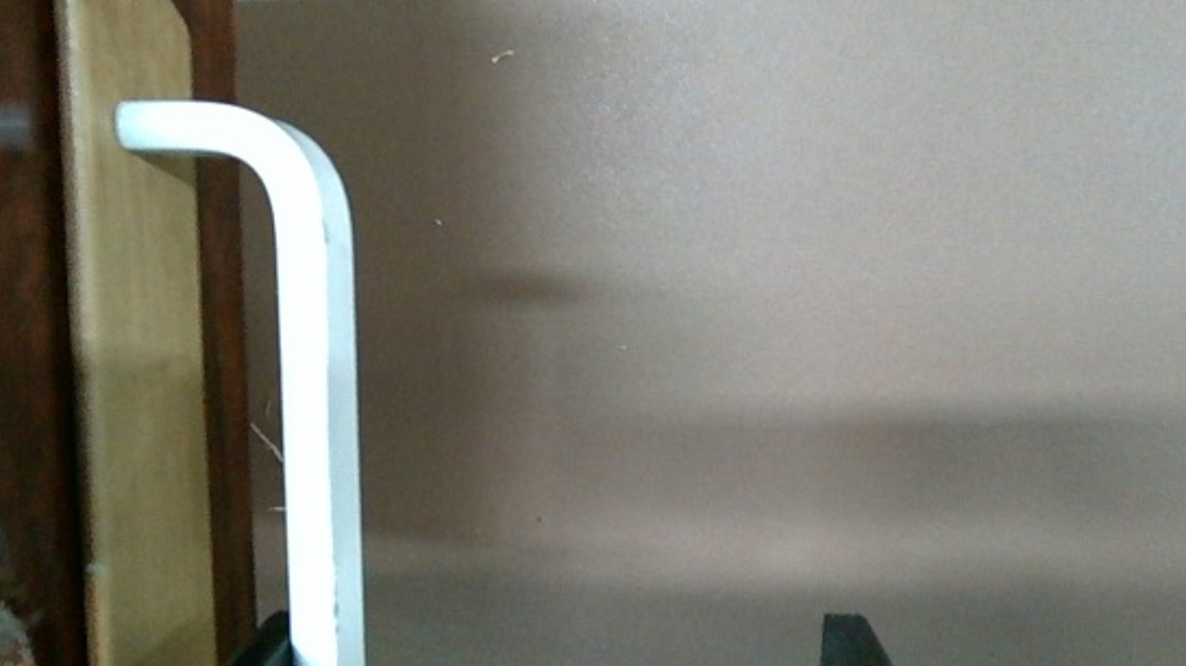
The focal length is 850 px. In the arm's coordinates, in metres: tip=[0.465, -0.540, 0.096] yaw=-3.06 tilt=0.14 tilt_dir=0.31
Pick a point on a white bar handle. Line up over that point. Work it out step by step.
White bar handle: pixel (301, 179)
Where the gripper would land: (643, 470)
Offset right in the picture ≈ -0.030 m
Offset up in the picture ≈ 0.087 m
Picture right, in the arm's axes = (cos(yaw), sin(yaw)) = (cos(-3.06), sin(-3.06)) = (-0.997, -0.082)
Picture up, in the arm's axes = (-sin(yaw), cos(yaw)) = (0.082, -0.997)
Move = offset right × picture right + offset up × picture up = -0.030 × (-0.997, -0.082) + 0.087 × (0.082, -0.997) = (0.037, -0.084) m
Goal = tip + move = (0.465, -0.540) + (0.037, -0.084) = (0.502, -0.624) m
Length of the move = √(0.037² + (-0.084)²) = 0.092 m
Lined up already (within 0.02 m)? 0.092 ≥ 0.02, so no
